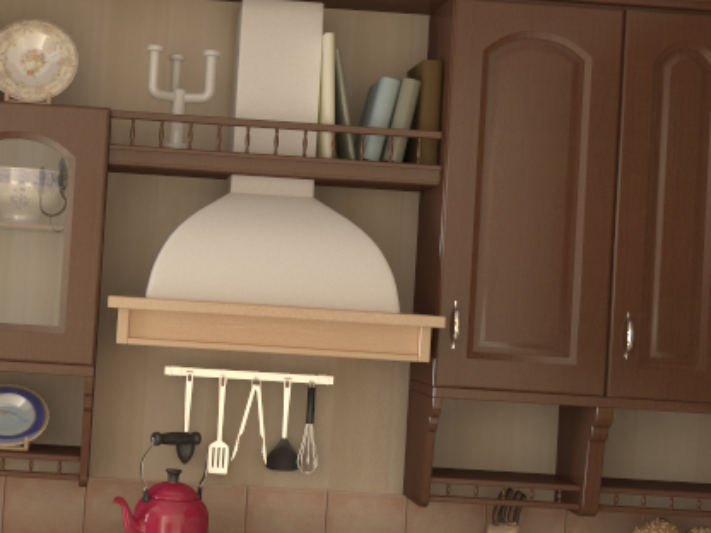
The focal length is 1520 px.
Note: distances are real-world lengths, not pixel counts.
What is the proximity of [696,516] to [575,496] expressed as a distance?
11.3 inches

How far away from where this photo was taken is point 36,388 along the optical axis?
374 cm

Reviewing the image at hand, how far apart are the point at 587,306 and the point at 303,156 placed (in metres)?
0.75

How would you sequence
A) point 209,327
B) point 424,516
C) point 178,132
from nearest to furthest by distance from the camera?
point 209,327 < point 178,132 < point 424,516

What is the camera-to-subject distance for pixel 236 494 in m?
3.81

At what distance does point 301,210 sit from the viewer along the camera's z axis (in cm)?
361

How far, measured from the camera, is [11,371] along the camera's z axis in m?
3.43

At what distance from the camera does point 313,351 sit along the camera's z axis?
3421 mm

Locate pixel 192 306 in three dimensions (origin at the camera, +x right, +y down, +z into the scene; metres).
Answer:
(-0.36, 0.09, 3.34)

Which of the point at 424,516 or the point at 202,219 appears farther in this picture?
the point at 424,516

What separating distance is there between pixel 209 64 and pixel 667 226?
45.2 inches

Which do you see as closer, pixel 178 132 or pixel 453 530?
pixel 178 132

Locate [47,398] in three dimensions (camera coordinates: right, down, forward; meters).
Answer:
(-0.77, 0.33, 3.74)

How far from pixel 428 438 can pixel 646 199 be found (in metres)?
0.76

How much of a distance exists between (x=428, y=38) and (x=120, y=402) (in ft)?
3.97

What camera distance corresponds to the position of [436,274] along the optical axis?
143 inches

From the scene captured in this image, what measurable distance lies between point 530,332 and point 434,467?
0.49m

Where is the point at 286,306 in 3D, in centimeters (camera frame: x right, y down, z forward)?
(-16, 9, 347)

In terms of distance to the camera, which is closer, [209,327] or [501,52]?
[209,327]

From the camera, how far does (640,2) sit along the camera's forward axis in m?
3.67

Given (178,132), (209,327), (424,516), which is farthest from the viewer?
(424,516)

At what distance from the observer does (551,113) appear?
12.0 ft

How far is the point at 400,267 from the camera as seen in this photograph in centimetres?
389
